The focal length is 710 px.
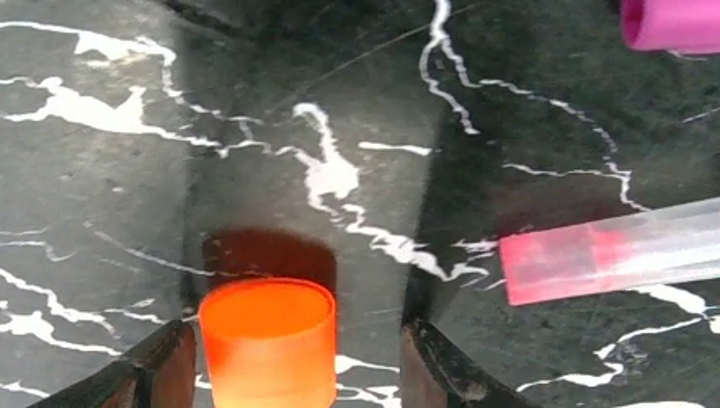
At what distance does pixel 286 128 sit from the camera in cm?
11.4

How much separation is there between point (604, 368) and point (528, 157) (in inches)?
2.65

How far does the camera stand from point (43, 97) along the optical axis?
0.110 m

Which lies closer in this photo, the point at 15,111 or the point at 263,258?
the point at 15,111

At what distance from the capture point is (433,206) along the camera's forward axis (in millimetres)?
125

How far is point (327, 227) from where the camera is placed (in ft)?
0.423

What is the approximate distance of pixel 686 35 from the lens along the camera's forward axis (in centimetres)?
9.1

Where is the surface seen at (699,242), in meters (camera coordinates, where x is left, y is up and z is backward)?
(-0.055, -0.006, -0.117)

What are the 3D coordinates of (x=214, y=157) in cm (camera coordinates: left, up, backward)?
(2.4, 0.8, -11.8)

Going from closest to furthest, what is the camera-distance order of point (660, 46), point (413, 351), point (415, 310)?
point (660, 46) < point (413, 351) < point (415, 310)

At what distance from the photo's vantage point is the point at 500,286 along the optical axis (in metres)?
0.140

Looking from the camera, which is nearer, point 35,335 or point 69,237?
point 69,237

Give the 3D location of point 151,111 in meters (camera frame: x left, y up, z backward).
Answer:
(0.033, 0.014, -0.112)

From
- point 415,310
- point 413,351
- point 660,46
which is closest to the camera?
point 660,46

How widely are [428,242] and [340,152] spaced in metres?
0.026

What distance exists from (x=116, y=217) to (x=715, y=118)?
10.2 centimetres

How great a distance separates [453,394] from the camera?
0.098 meters

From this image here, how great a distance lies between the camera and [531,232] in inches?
5.08

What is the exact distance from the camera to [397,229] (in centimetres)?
12.9

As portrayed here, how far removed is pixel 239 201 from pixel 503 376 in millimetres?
77

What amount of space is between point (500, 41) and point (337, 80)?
0.079ft

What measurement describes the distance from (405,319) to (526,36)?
67mm

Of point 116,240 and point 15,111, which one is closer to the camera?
point 15,111
